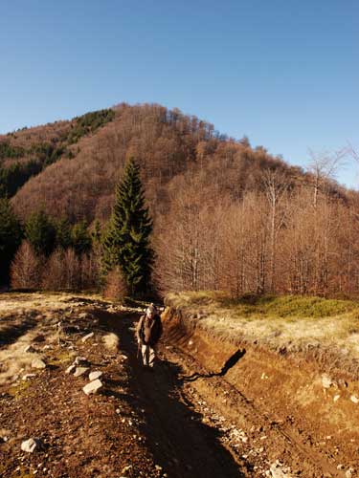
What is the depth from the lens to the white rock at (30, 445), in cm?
517.2
